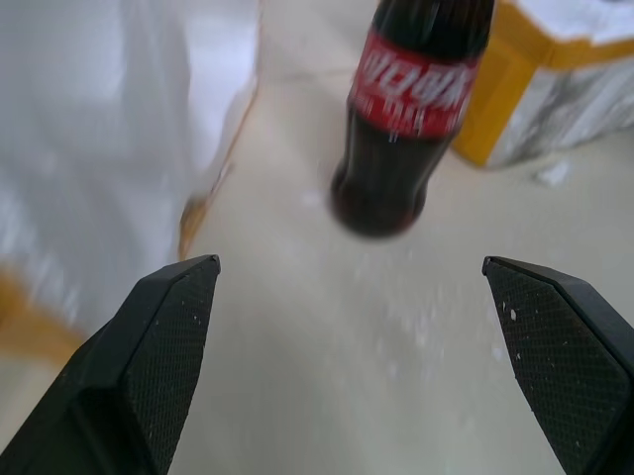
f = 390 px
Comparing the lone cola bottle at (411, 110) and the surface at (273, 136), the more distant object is the surface at (273, 136).
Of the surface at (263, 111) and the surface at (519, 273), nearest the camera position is the surface at (519, 273).
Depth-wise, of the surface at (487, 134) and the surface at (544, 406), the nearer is the surface at (544, 406).
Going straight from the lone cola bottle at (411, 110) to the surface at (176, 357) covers 136 millimeters.
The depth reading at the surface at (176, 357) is 73 millimeters.
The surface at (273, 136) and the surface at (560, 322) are 243 millimeters apart.
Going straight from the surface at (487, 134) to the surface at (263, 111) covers 163 millimeters.
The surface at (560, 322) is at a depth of 72 millimeters.
